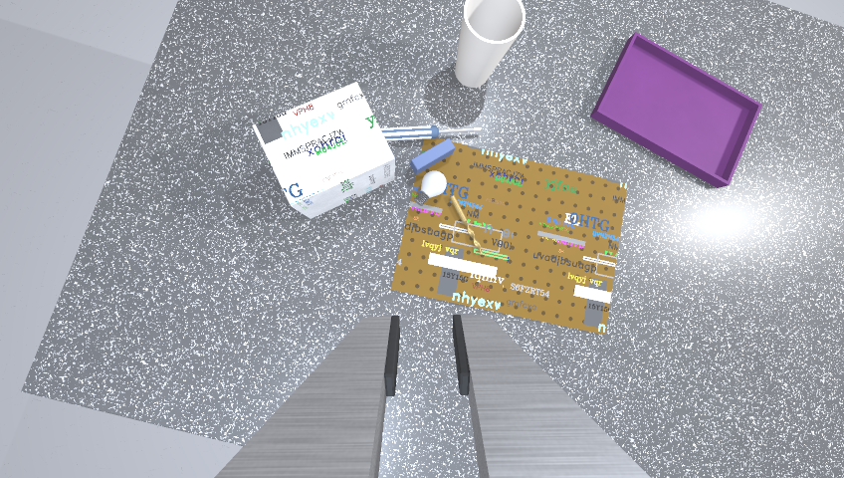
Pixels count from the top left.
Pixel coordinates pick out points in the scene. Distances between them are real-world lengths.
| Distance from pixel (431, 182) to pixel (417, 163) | 30 millimeters |
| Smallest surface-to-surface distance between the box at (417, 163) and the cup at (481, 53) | 83 millimeters |
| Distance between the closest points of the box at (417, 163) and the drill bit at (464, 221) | 46 millimeters |
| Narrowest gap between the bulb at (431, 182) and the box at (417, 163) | 8 millimeters |
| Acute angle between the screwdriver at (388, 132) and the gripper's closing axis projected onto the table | 4 deg |
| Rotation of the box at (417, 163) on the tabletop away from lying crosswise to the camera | 32 deg |
